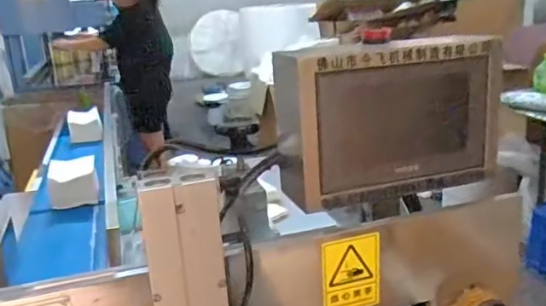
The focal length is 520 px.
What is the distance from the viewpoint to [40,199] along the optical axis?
4.647ft

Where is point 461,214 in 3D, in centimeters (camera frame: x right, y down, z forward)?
(39.1, 12.8, 107.4)

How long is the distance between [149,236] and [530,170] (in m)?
2.29

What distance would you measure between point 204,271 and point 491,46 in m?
0.38

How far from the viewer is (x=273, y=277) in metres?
1.08

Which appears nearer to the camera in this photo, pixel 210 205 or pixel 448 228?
pixel 210 205

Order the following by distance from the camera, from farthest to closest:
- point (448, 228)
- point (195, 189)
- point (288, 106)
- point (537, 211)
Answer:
point (537, 211), point (448, 228), point (288, 106), point (195, 189)

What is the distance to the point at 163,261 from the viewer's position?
0.42 metres

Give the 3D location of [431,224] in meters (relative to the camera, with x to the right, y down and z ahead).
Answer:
(0.338, 0.153, 1.103)

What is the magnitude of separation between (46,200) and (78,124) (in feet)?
2.31

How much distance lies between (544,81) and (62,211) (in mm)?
2053

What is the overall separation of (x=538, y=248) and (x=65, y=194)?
75.36 inches

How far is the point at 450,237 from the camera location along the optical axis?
1095 mm

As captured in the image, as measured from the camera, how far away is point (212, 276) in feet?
1.43

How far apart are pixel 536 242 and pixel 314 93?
2096mm

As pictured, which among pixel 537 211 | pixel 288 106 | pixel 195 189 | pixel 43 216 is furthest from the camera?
pixel 537 211

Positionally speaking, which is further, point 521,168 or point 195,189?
point 521,168

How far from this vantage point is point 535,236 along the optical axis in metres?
2.23

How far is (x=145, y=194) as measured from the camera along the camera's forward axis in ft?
1.31

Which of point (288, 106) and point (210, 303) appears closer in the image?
point (210, 303)

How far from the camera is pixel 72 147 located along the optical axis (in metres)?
2.08

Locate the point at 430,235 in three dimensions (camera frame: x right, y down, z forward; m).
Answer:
(0.338, 0.178, 1.108)

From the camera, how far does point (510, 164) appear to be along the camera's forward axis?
2.38 metres
